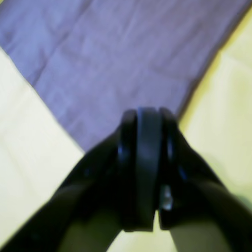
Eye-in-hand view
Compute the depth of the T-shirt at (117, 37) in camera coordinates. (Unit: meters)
0.29 meters or so.
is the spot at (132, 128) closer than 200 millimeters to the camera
yes
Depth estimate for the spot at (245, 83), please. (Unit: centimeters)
Depth: 21 centimeters.
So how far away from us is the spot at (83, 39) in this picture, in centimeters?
I'd say 32 centimeters.
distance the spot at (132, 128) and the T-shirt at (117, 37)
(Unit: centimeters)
That's roughly 22 centimeters.
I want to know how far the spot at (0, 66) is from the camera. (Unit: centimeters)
That's 39 centimeters.
